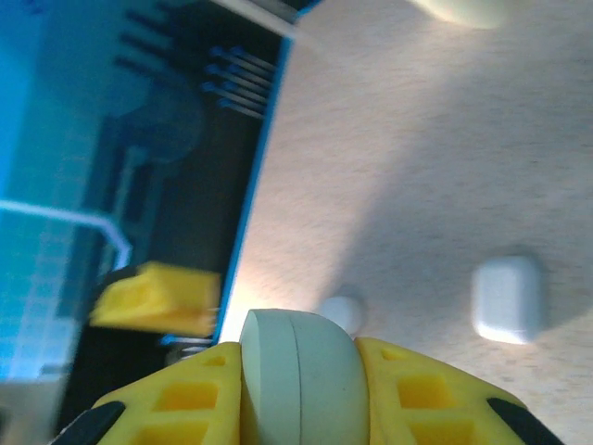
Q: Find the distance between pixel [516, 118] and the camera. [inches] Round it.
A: It's roughly 11 inches from the lens.
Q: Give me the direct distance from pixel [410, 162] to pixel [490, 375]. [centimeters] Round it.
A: approx 21 centimeters
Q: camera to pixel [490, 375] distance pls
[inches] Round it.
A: Maybe 10 inches.
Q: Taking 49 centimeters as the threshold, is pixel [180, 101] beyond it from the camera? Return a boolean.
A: True
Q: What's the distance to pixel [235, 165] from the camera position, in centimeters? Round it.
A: Close to 78 centimeters.
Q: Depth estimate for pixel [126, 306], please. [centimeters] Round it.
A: Estimated at 16 centimeters.
